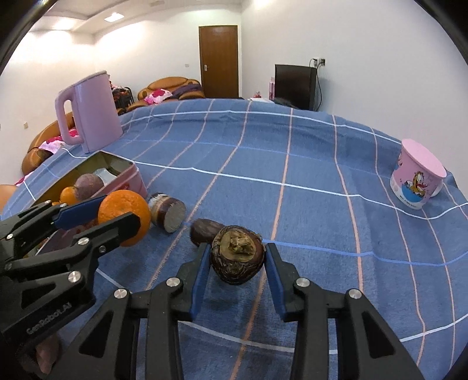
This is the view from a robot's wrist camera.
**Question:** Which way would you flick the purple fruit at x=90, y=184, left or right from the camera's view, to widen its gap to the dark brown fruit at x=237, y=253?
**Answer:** left

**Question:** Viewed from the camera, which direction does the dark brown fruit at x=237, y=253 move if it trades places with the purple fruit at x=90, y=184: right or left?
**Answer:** left

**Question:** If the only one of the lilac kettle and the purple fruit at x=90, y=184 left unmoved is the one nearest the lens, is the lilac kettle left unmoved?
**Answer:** no

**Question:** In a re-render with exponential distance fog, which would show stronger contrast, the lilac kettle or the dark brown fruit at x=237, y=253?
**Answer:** the dark brown fruit

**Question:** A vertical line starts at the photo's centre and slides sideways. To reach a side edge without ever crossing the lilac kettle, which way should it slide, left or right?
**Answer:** right

